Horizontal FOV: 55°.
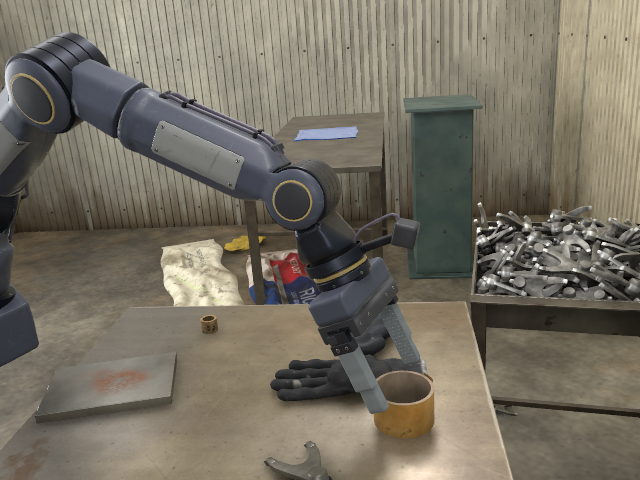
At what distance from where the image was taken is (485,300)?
0.954 m

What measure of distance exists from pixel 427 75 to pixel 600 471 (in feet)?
7.255

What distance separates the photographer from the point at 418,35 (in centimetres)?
311.2

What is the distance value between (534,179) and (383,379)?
2.861 meters

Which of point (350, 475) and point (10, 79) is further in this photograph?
point (10, 79)

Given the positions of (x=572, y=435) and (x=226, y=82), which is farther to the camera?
(x=226, y=82)

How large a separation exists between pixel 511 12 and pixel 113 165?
2.323 metres

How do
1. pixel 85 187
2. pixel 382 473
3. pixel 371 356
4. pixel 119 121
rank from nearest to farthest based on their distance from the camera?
pixel 382 473
pixel 119 121
pixel 371 356
pixel 85 187

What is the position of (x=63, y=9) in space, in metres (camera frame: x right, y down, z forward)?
(-1.375, -1.236, 3.260)

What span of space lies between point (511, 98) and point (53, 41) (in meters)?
2.859

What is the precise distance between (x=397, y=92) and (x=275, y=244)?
1033mm

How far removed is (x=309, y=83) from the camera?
3.255 m

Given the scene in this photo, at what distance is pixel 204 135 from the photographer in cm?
63.5

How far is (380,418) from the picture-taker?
664mm

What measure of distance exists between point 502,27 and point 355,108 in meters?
0.840

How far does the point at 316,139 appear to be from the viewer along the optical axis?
237.4cm

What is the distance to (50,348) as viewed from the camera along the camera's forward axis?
90.15 inches

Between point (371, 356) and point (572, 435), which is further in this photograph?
point (572, 435)

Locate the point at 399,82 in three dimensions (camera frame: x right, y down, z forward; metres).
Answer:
(0.419, -0.831, 3.208)

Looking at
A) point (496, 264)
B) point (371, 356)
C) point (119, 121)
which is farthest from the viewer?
point (496, 264)

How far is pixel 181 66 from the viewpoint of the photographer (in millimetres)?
3296

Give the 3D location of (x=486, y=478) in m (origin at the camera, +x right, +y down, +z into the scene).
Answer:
(0.162, 0.232, 0.591)

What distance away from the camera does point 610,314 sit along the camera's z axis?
929 millimetres
